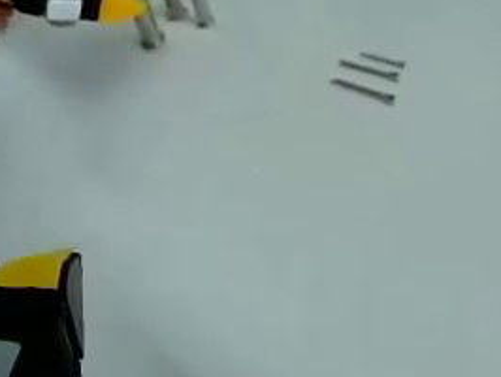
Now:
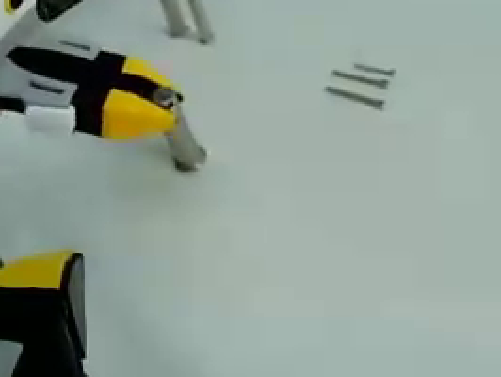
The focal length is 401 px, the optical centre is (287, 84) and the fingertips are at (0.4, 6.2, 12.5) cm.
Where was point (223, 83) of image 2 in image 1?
[223, 71]
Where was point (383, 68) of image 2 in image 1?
[392, 59]
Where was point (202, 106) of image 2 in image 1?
[201, 95]
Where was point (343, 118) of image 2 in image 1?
[349, 110]
